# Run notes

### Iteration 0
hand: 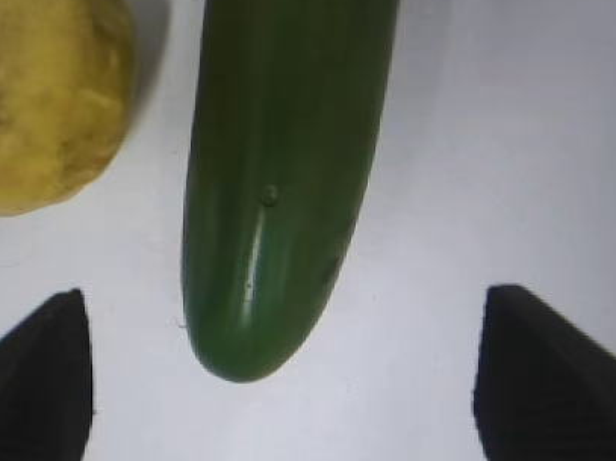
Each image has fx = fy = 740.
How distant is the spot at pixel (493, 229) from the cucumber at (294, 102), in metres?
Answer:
0.07 m.

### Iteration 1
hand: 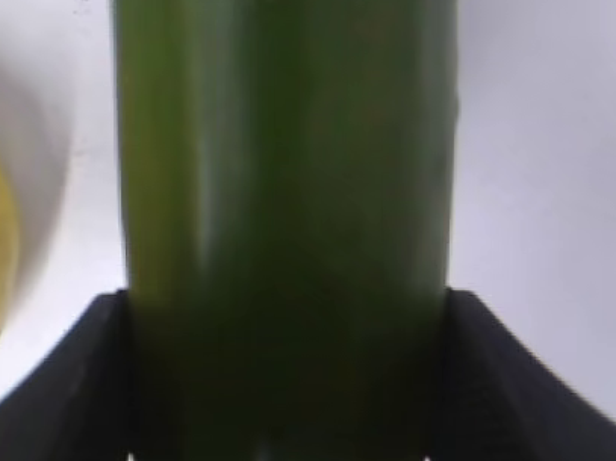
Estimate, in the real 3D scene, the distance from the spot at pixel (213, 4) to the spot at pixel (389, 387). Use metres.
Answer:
0.06 m.

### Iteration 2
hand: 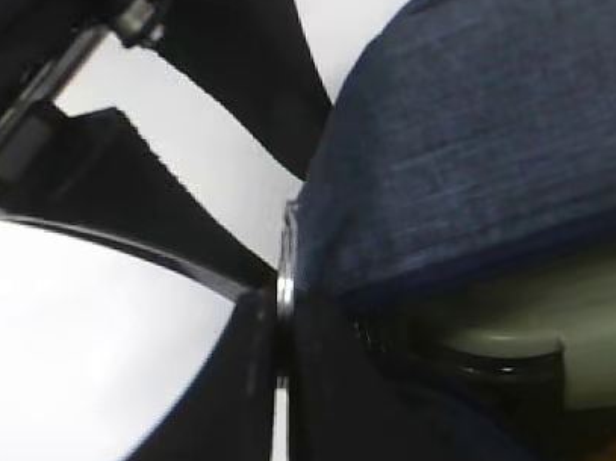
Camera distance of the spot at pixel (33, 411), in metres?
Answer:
0.30 m.
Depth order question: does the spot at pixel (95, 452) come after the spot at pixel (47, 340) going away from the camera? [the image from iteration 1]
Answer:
Nope.

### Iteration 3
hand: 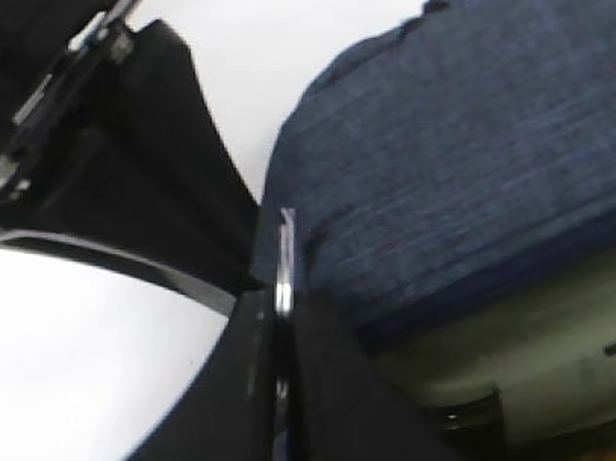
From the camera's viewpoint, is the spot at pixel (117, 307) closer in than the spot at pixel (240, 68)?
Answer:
Yep.
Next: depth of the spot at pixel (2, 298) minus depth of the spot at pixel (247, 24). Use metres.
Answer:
-0.08 m.
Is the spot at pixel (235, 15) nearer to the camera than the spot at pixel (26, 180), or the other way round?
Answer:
The spot at pixel (26, 180).

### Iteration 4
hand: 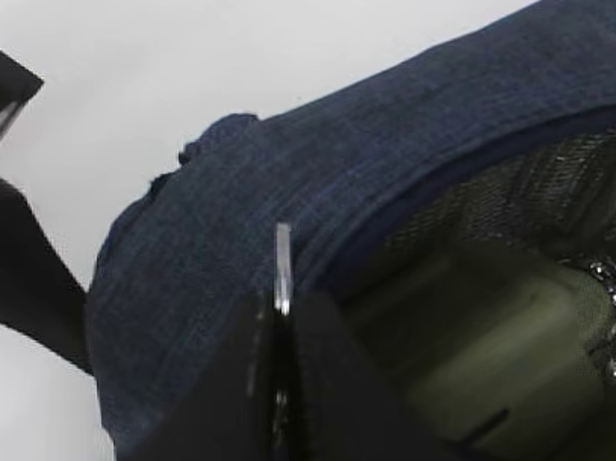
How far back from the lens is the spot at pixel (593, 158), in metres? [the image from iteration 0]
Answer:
0.21 m.
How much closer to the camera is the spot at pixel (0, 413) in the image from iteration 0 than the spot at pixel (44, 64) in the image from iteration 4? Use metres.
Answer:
0.39 m.
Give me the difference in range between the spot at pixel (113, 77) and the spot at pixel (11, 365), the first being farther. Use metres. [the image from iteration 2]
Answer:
0.07 m.
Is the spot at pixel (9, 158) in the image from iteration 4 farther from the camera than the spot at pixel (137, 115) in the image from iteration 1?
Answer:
Yep.
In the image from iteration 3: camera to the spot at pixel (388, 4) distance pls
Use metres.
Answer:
0.43 m.
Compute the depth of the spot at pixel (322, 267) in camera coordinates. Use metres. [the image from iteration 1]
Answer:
0.09 m.
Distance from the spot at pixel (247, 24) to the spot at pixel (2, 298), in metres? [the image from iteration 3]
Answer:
0.20 m.
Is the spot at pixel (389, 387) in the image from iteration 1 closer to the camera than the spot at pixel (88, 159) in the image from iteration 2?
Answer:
Yep.
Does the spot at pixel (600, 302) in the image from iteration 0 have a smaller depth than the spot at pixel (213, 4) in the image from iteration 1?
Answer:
Nope.
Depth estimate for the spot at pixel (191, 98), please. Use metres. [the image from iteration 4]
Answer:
0.45 m.
